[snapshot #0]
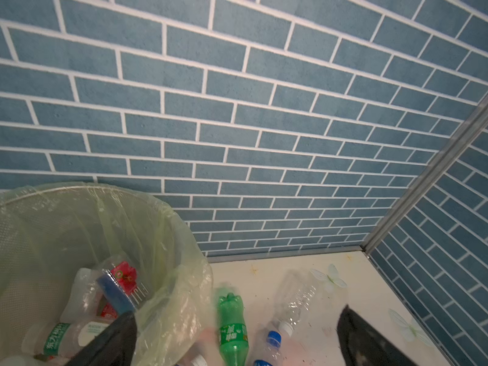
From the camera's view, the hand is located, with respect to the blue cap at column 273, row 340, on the left.
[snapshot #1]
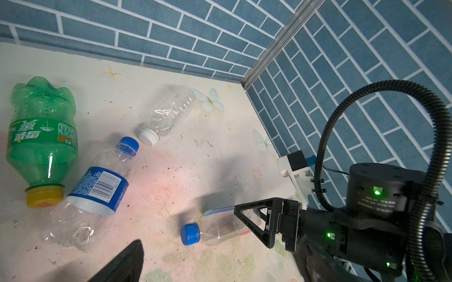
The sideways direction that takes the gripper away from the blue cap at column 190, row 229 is right.
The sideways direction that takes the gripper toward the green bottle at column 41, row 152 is left.
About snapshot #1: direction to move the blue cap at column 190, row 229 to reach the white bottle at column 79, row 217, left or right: left
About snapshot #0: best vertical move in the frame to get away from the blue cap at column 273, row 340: up
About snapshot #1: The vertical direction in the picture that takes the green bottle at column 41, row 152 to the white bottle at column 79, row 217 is down.
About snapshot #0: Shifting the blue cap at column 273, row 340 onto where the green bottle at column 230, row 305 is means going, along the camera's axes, 96mm to the left, 65mm up and 14mm forward.
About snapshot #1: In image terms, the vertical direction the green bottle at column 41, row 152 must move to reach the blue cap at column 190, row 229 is down.
